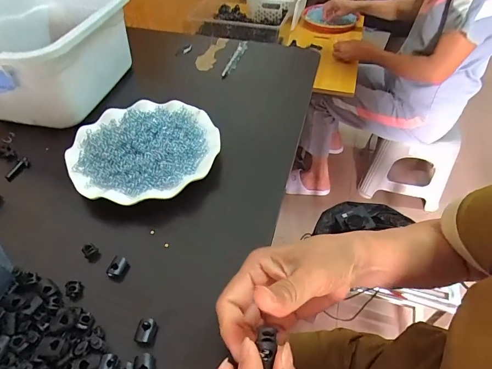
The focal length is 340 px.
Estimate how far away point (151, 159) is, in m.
0.412
